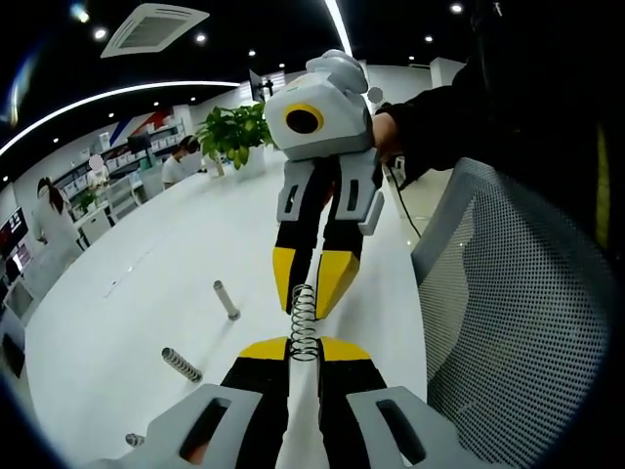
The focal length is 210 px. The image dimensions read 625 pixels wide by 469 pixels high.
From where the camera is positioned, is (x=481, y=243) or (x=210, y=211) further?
(x=210, y=211)

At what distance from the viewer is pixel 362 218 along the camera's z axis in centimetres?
13.5

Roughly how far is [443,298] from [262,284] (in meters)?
0.244

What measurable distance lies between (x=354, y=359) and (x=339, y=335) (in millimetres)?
136

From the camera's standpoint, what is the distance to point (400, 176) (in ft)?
9.200

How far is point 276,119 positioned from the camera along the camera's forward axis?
0.432 ft

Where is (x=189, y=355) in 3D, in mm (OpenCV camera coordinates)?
(-141, 134, 191)

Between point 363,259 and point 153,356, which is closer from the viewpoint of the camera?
point 153,356

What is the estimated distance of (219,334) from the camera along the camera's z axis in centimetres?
21.7

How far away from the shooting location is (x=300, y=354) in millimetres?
106

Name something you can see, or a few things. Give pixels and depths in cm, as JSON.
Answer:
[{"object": "spring", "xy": [304, 319], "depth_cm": 13.0}]

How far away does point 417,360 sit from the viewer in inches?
6.36

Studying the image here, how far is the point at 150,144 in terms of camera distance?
9.406 ft

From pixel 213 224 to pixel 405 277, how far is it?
440mm

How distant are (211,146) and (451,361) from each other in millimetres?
922

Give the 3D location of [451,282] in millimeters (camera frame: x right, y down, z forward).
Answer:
(175, 49, 204)

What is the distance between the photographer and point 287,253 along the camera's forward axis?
0.152 metres

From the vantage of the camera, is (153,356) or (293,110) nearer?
(293,110)
